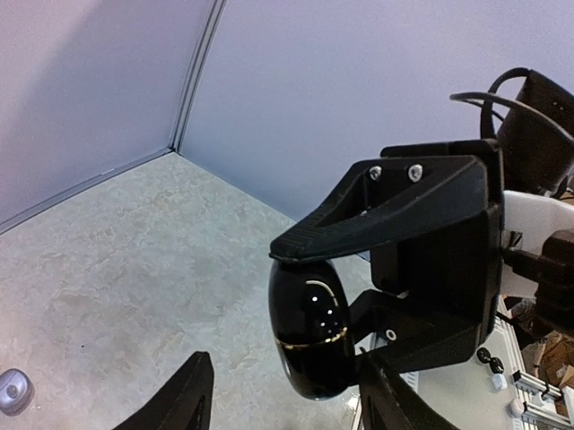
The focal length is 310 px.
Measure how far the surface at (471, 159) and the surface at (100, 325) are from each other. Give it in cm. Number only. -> 49.1
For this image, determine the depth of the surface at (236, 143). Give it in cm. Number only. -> 87.4
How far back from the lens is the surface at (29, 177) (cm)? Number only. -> 45.8
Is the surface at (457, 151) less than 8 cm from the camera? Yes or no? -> No
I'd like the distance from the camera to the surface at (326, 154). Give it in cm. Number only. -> 79.4
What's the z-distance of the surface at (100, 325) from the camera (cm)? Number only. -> 38.5
